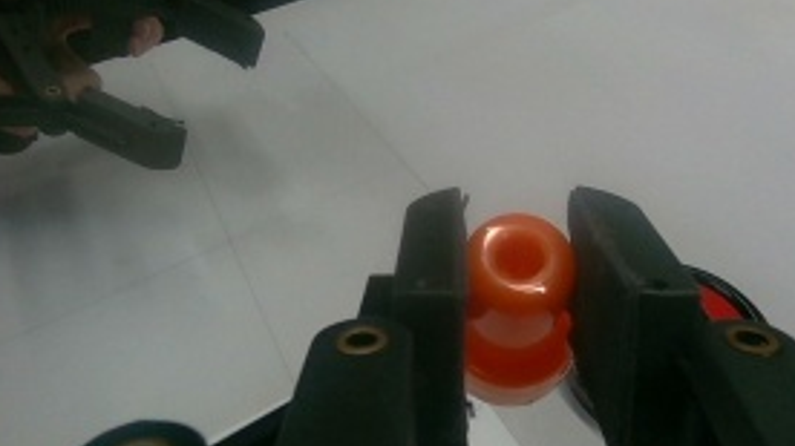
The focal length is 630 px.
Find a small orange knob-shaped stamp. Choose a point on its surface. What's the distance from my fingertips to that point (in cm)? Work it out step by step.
Where the fingertips would meet: at (511, 243), depth ≈ 11.2 cm
Small orange knob-shaped stamp: at (519, 257), depth ≈ 9.8 cm
Ahead = object depth − fingertip depth = 9.8 − 11.2 = -1.4 cm
Right of the fingertips ≈ 0.0 cm
Down from the fingertips ≈ 0.1 cm
Distance = √(ahead² + right² + down²) = √((-1.4)² + 0.0² + 0.1²) = 1.4 cm
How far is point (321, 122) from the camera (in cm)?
36.0
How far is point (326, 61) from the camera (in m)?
0.414
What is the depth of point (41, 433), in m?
0.226
